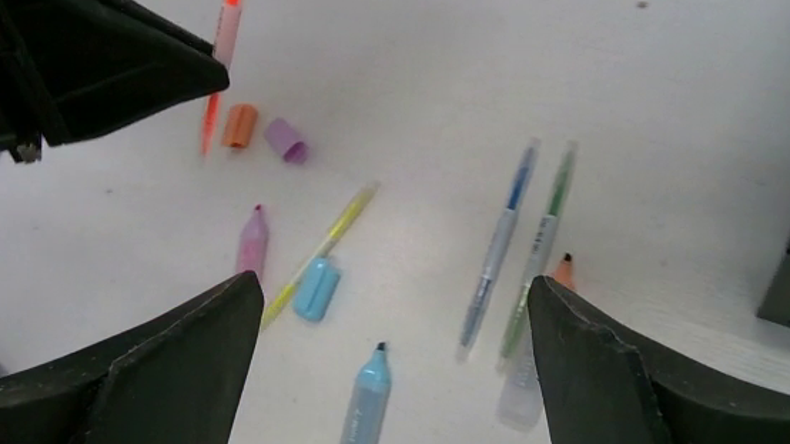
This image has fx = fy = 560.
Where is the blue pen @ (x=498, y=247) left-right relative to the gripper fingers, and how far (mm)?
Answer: It's 58 mm to the right.
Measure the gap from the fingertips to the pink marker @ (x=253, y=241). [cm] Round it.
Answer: 33 cm from the fingertips.
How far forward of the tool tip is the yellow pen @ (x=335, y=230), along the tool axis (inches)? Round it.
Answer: About 7 in.
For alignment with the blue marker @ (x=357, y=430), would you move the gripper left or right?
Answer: Left!
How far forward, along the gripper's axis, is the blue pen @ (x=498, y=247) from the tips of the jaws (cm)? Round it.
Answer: It's 14 cm.
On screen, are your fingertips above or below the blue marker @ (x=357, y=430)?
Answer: The fingertips appear above the blue marker @ (x=357, y=430) in the frame.
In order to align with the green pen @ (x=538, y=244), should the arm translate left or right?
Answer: I'd say right.
